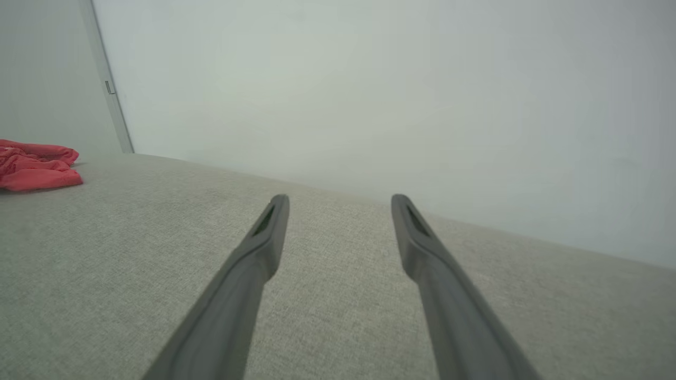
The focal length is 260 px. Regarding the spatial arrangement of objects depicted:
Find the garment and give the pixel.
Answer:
(37,166)

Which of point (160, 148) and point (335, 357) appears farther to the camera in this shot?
point (160, 148)

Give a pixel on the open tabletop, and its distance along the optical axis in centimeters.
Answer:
[106,238], 23.6 centimeters

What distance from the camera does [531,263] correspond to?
0.241m

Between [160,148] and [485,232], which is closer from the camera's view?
[485,232]

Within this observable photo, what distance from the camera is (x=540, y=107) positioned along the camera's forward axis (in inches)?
14.92

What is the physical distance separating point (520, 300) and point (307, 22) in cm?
52.1

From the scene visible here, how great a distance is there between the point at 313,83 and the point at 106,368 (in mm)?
490

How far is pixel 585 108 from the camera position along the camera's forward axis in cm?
35.7

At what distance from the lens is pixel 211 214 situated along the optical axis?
0.287m

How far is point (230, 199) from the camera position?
1.070 ft

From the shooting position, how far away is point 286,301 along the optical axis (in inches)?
7.15

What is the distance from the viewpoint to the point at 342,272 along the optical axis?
21.2 centimetres

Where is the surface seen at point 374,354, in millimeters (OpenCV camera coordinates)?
(23, 99, 150)

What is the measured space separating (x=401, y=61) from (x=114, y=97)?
865 mm

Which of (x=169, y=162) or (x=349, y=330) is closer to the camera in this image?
(x=349, y=330)

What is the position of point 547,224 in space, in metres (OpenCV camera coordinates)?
(0.362, 0.064, 0.430)

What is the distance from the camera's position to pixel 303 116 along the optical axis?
54.3 centimetres

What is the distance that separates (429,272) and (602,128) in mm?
472
